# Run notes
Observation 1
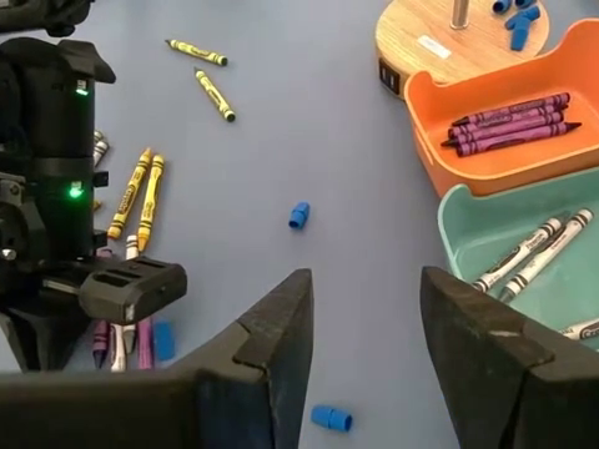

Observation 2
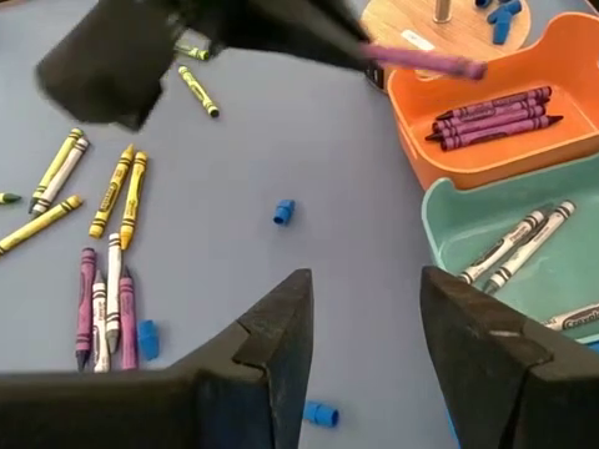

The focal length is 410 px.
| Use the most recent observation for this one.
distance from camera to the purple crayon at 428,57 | 179 millimeters |
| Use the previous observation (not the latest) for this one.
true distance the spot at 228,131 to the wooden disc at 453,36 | 208 millimeters |
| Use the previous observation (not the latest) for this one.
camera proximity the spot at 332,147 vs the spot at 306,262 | The spot at 306,262 |
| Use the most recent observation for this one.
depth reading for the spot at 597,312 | 220 millimeters |
